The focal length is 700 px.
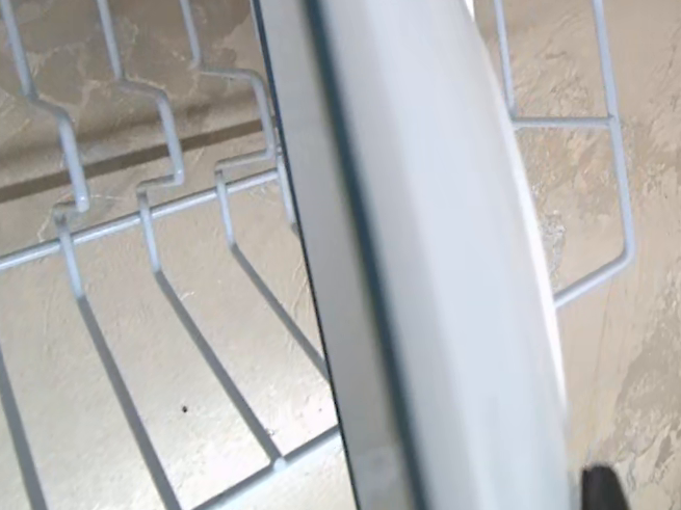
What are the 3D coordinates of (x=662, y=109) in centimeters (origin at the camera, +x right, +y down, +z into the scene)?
(21.2, -8.9, 43.0)

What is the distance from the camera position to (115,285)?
0.312 metres

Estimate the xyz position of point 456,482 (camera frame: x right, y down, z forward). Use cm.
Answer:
(1.0, 1.8, 6.3)

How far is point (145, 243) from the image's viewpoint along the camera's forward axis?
31.2 centimetres

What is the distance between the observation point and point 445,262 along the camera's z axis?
64 millimetres

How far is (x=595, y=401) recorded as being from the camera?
44.5 centimetres

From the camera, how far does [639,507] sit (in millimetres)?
486

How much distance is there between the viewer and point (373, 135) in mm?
63

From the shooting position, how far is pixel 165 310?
1.054 feet

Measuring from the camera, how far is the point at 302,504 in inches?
14.40

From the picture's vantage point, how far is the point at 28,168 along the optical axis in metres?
0.291
